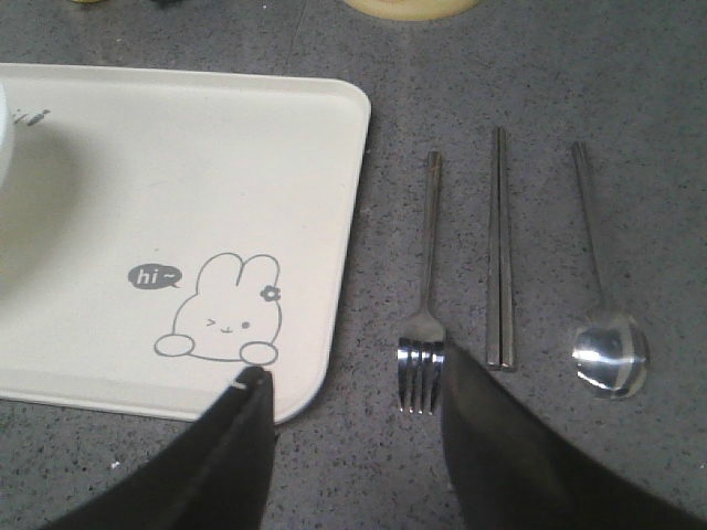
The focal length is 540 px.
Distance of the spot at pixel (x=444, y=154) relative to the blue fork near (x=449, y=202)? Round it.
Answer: not in frame
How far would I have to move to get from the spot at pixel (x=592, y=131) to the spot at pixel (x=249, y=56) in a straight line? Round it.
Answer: 27 cm
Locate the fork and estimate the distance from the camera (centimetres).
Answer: (x=423, y=330), 29 cm
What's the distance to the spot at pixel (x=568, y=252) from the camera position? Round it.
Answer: 32 cm
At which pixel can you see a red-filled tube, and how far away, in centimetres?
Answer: not in view
